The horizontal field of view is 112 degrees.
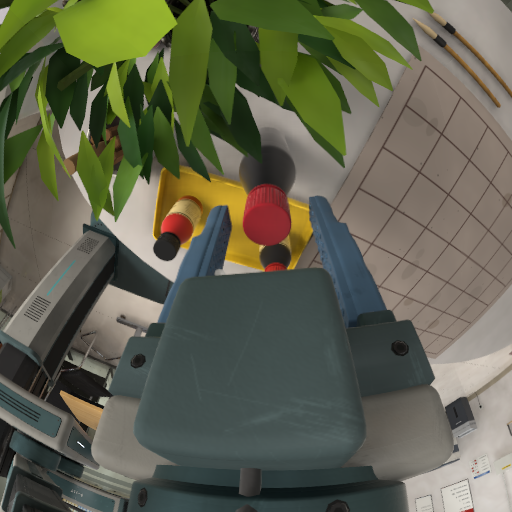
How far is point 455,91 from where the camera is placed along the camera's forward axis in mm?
254

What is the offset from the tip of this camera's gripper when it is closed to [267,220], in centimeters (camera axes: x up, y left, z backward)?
(-0.9, 0.2, 2.2)

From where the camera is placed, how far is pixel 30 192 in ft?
3.908

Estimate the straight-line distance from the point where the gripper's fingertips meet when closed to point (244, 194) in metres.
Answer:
0.225

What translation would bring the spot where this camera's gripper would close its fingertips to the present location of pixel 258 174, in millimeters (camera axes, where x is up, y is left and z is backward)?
(30, 7, -16)

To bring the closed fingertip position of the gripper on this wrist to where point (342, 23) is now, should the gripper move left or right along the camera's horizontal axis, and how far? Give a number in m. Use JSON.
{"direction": "right", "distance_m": 0.022}

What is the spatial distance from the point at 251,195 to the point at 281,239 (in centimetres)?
3.4

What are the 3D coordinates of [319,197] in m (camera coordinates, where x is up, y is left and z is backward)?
(0.036, -0.039, -0.153)

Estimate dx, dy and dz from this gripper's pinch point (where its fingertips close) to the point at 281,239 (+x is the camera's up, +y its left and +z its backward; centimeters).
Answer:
(-1.9, -0.6, 1.5)

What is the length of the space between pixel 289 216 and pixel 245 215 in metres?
0.024

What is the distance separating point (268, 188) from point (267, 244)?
3.5cm

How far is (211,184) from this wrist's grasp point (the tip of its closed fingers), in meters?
0.233

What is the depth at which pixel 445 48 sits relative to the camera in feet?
0.711

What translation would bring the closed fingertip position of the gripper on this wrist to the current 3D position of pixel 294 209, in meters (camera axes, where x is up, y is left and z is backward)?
(0.043, -0.050, -0.226)

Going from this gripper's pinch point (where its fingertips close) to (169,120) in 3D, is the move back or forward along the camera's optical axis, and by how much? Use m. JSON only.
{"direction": "back", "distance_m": 0.070}

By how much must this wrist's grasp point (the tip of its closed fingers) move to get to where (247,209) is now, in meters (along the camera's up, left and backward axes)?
(-0.002, 0.013, 0.020)

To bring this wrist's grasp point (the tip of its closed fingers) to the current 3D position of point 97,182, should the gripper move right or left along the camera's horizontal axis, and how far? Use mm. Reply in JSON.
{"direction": "left", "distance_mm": 74}

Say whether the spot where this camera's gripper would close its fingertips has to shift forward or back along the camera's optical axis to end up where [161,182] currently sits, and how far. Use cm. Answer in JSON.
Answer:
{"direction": "forward", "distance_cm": 18.7}

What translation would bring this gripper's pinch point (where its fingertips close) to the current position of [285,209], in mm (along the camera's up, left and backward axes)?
(-3, -8, 25)

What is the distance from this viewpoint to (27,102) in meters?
0.289
